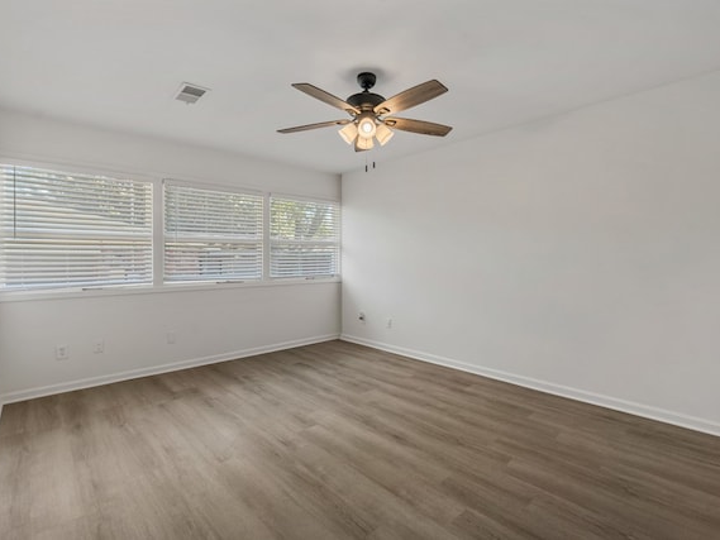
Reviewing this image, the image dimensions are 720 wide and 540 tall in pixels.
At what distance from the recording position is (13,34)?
2.24 metres

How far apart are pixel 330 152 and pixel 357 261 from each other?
5.27 feet

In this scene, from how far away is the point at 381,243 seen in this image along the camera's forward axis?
509cm

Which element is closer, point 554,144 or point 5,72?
point 5,72

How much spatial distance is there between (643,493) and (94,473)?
10.1 feet

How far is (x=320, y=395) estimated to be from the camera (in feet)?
11.4

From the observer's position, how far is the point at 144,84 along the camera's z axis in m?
2.83

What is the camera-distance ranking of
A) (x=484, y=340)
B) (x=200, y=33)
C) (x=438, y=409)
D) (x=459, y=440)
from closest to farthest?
(x=200, y=33)
(x=459, y=440)
(x=438, y=409)
(x=484, y=340)

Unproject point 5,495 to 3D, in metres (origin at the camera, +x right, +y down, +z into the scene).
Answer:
(-1.85, 1.18, 2.09)

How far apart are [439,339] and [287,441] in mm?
2294

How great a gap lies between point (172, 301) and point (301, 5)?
334cm

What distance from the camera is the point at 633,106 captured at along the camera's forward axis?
9.49 feet

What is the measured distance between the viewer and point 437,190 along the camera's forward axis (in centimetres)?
438

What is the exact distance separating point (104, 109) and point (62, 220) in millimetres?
1098

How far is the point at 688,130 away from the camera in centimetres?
265

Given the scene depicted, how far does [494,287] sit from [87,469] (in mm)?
3501

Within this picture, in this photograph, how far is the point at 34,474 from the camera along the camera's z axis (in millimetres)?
2281

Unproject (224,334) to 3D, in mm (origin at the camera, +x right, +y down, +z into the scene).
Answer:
(-1606, 770, 4632)

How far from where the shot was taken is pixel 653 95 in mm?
2794

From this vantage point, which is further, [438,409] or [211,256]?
[211,256]

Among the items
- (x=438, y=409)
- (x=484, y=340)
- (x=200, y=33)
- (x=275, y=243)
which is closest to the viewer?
(x=200, y=33)

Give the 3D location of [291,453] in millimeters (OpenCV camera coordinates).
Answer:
(-434, 1177, 2472)

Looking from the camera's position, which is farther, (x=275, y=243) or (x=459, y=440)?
(x=275, y=243)
